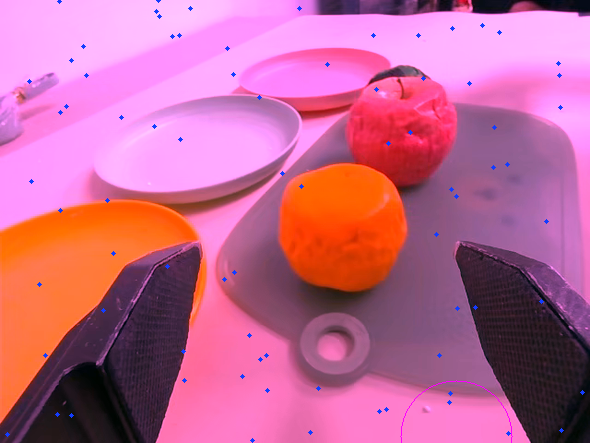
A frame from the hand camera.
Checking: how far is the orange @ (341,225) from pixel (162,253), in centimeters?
10.3
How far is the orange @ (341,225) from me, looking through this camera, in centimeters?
17.3
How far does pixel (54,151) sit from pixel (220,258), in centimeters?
31.2
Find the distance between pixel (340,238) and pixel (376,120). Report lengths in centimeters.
10.5
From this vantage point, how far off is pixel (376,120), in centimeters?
24.0
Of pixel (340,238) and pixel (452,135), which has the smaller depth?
pixel (340,238)
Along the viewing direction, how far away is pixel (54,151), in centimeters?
41.9
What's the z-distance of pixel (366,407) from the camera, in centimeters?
15.9
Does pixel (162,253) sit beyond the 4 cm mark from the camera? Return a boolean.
True
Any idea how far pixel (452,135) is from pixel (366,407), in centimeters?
18.3
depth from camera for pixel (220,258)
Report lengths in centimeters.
24.0
